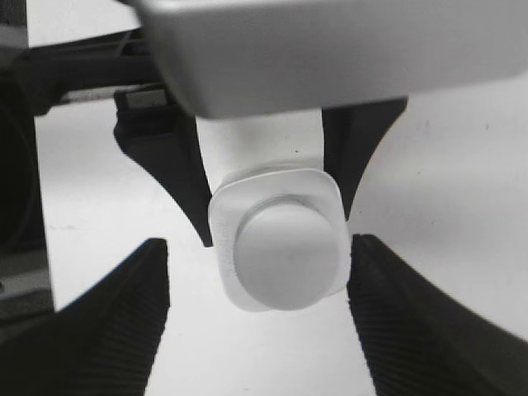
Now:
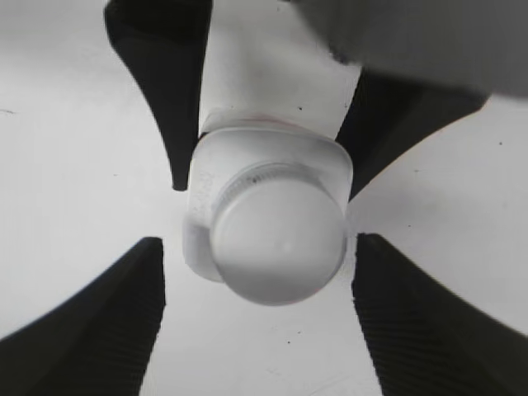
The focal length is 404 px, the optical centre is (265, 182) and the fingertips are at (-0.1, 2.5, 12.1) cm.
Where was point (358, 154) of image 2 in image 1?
[336, 172]
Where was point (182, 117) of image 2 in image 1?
[188, 188]
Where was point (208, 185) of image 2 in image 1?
[225, 232]
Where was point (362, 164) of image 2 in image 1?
[340, 178]
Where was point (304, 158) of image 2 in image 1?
[292, 189]
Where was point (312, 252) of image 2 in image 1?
[311, 256]
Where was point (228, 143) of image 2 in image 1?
[231, 195]
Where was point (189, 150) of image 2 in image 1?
[204, 212]
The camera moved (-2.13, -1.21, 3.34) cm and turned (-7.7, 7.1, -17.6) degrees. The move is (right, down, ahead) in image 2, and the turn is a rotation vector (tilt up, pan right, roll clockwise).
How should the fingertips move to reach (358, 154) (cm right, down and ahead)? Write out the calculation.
Same point in image 1: (336, 172)
Lens distortion: small
Without the rotation = (336, 172) rotated by (7.7, -7.1, 17.6) degrees = (294, 133)
Disparity in x = 294 - 358 = -64 px
Pixels from centre = 294 - 265 = 29 px
Depth = (focal length * move right - pixels from centre * move ahead) / disparity = (404 * (-2.13) - 29 * 3.34) / (-64) = (-860.52 - 96.86) / (-64) = -957.38 / (-64) = 15.0 cm
Right of the camera = (x - centre x) * depth / focal length = (358 - 265) * 15.0 / 404 = 3.5 cm
Down from the camera = (y - centre y) * depth / focal length = (154 - 182) * 15.0 / 404 = -1.0 cm
Offset = (right, down, depth) - fingertips = (3.5, -1.0, 15.0) - (-0.1, 2.5, 12.1) = (3.6, -3.5, 2.9) cm
Would the fingertips close on that exact spot? no
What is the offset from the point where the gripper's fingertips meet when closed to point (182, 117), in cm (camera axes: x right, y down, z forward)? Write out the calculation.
Same point in image 1: (188, 188)
Lens distortion: small
Without the rotation = (188, 188) rotated by (7.7, -7.1, 17.6) degrees = (145, 101)
Disparity in x = 145 - 182 = -37 px
Pixels from centre = 145 - 265 = -120 px
Depth = (focal length * move right - pixels from centre * move ahead) / disparity = (404 * (-2.13) - (-120) * 3.34) / (-37) = (-860.52 - (-400.8)) / (-37) = -459.72 / (-37) = 12.4 cm
Right of the camera = (x - centre x) * depth / focal length = (182 - 265) * 12.4 / 404 = -2.5 cm
Down from the camera = (y - centre y) * depth / focal length = (117 - 182) * 12.4 / 404 = -2.0 cm
Offset = (right, down, depth) - fingertips = (-2.5, -2.0, 12.4) - (-0.1, 2.5, 12.1) = (-2.4, -4.5, 0.3) cm
Would the fingertips close on that exact spot? no
